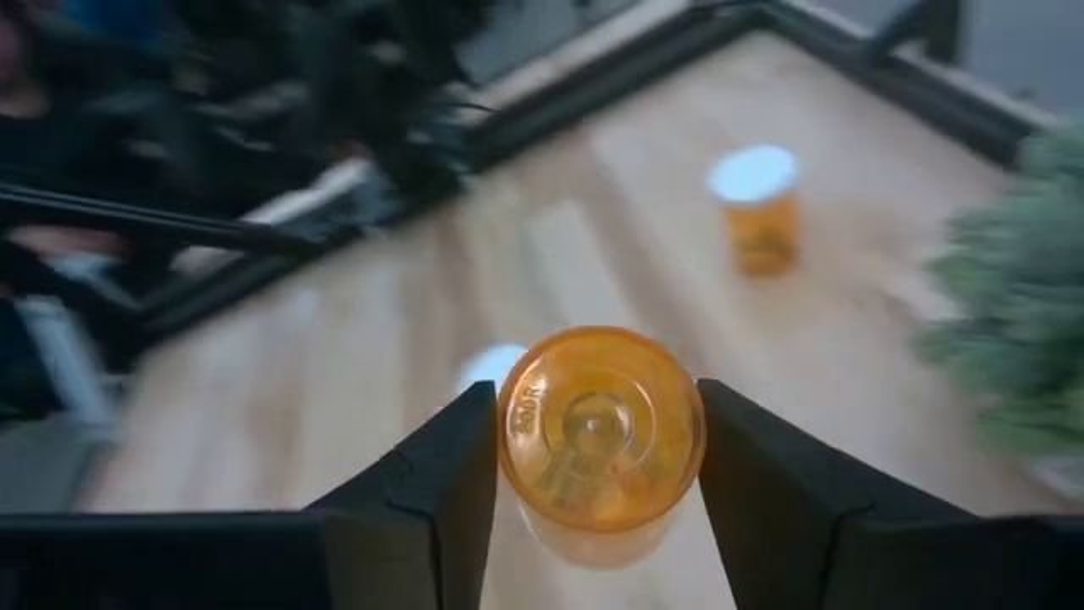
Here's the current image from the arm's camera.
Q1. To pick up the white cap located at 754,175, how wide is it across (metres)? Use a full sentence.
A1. To grasp the white cap located at 754,175, the gripper must open about 0.044 metres.

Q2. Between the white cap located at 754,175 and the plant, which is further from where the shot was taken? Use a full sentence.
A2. Between the plant and the white cap located at 754,175, the object deeper in the scene is the white cap.

